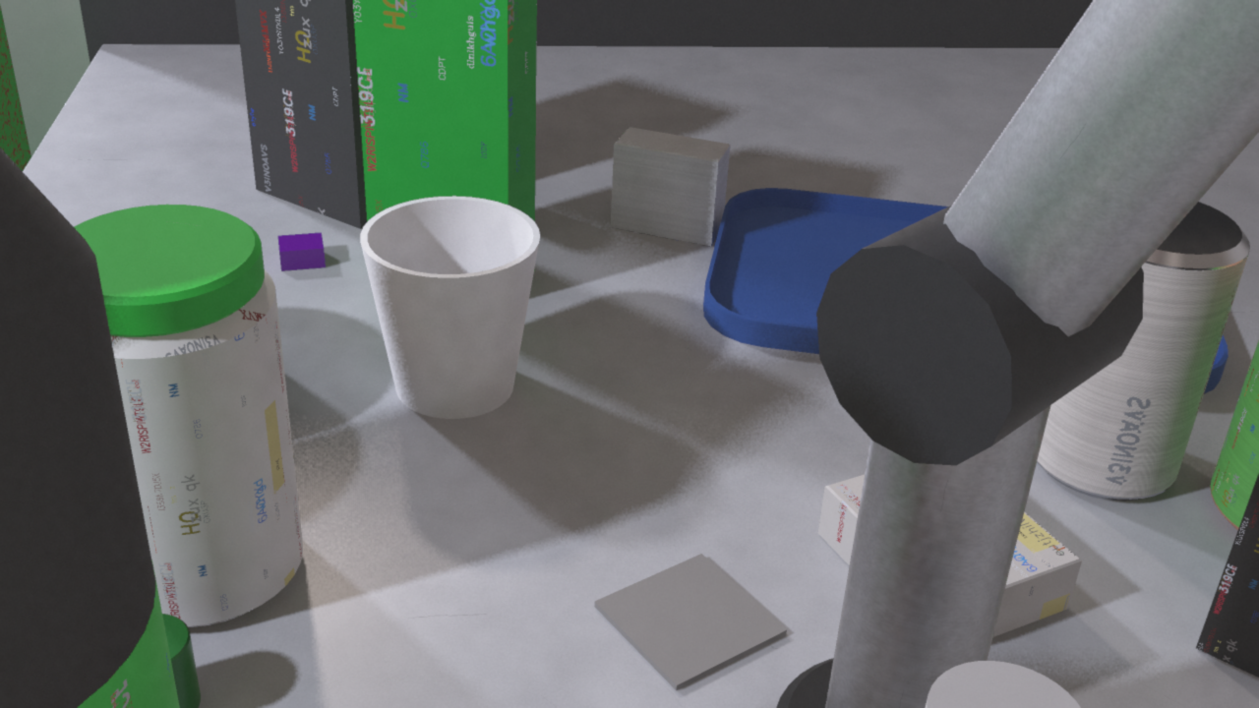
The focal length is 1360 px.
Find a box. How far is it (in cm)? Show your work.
Pixel: (669, 186)
Edges: (613, 177), (725, 196)
Apparent size = √((725 - 613)² + (196 - 177)²) = 114 px
True size ≈ 6.5 cm
Depth = focal length · true size / apparent size = 1360 · 6.5 / 114 = 77.5 cm
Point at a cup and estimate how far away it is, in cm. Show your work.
Pixel: (451, 316)
Edges: (419, 412), (457, 197)
Apparent size = √((457 - 419)² + (412 - 197)²) = 218 px
True size ≈ 10.3 cm
Depth = focal length · true size / apparent size = 1360 · 10.3 / 218 = 64.3 cm
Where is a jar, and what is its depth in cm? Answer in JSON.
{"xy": [202, 404], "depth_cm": 45.3}
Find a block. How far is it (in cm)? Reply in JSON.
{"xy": [301, 252], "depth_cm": 73.6}
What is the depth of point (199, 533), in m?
0.48
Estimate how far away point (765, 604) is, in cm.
53.1
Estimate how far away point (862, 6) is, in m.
1.07
